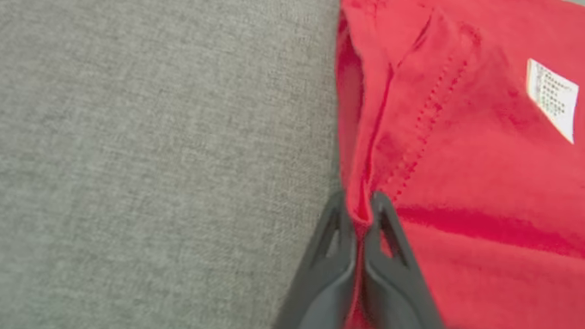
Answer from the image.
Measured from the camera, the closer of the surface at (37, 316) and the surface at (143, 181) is the surface at (37, 316).
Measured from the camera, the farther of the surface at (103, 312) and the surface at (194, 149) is the surface at (194, 149).
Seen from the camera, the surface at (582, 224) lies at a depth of 0.123 m.
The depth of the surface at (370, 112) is 0.123 m.
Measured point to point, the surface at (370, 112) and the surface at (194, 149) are 0.054 m apart.
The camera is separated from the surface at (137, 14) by 0.157 m.
